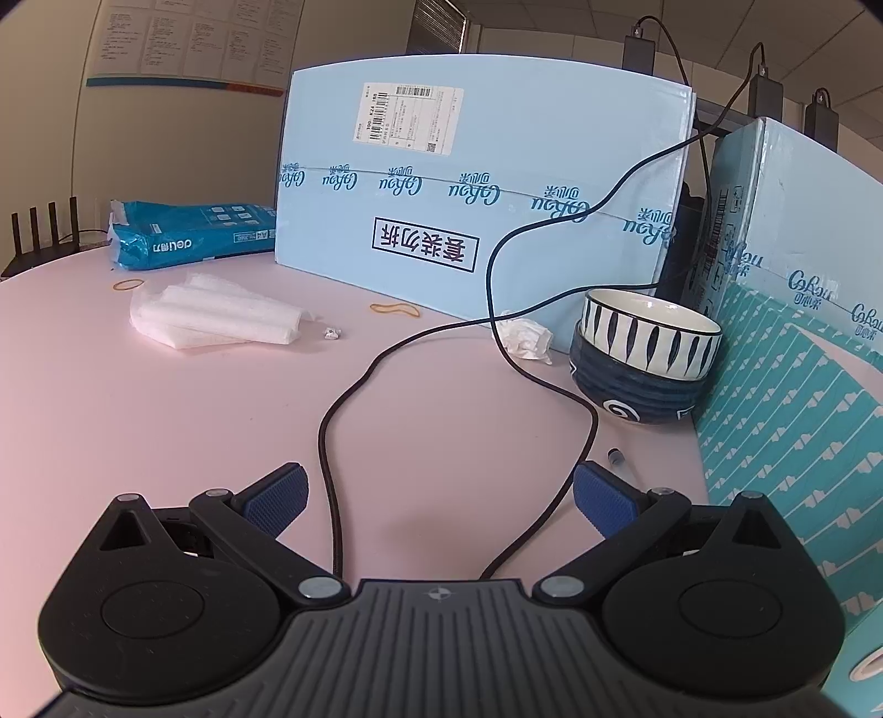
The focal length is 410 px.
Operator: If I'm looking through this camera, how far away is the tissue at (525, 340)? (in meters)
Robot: 0.333 m
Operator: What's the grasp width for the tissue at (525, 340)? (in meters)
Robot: 0.044 m
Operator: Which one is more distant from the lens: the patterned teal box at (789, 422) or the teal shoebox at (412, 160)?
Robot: the teal shoebox
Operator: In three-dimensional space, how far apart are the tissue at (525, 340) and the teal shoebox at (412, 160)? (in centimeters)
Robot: 21.3 cm
